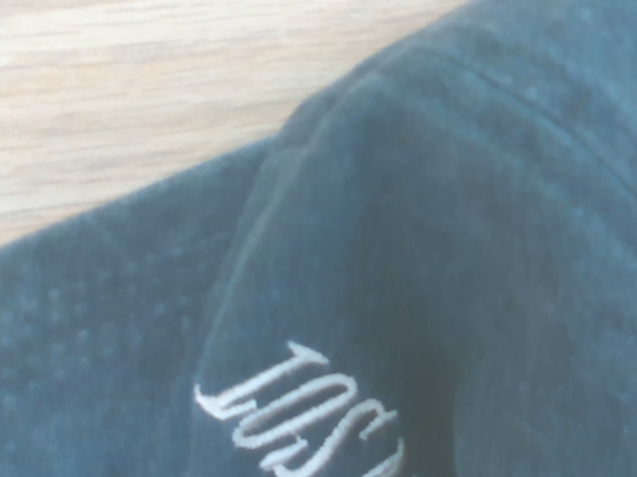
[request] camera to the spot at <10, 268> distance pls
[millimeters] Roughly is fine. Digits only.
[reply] 170
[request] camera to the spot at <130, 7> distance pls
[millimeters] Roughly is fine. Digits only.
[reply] 178
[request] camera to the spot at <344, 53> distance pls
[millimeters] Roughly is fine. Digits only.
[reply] 183
